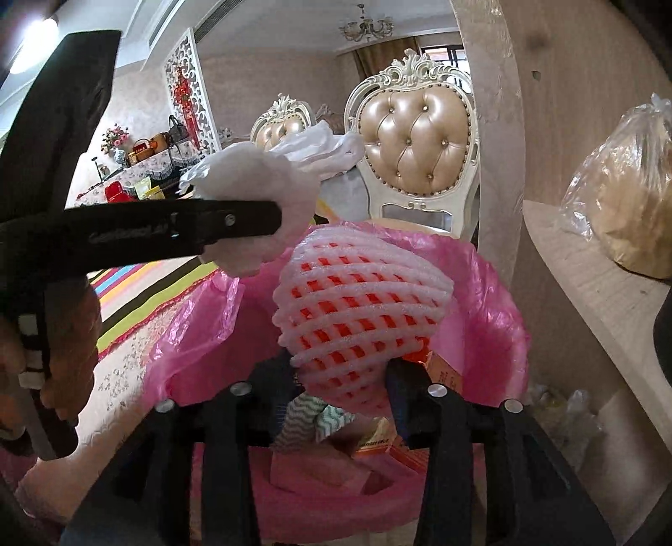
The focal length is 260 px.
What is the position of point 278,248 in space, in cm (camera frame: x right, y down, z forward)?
(-3.3, -1.6, 14.1)

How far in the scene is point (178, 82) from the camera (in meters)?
1.89

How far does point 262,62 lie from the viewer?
9.608 ft

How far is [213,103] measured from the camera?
8.782ft

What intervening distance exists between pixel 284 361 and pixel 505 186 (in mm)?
278

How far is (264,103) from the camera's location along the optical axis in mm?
3246

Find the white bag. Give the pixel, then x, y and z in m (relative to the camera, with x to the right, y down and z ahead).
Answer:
(261,198), at (-0.040, -0.041, 0.124)

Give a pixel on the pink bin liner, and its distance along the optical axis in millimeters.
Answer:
[496, 303], 130 millimeters

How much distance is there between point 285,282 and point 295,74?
4.92m

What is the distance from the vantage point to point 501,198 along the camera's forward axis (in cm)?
24.1

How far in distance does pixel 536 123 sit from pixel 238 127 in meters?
3.89

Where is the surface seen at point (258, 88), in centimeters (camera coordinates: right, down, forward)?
(-123.1, -291.4, 308.6)

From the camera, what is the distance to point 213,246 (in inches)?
4.56

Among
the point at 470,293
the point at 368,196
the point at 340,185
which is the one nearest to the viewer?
the point at 470,293

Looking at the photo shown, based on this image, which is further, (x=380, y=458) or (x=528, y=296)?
(x=528, y=296)

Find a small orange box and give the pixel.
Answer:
(374, 441)

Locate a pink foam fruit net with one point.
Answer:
[361, 311]

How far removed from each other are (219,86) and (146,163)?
163.2cm

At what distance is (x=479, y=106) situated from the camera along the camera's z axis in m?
0.20

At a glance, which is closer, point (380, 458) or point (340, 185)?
point (380, 458)

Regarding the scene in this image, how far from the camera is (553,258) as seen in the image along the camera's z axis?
0.456 feet
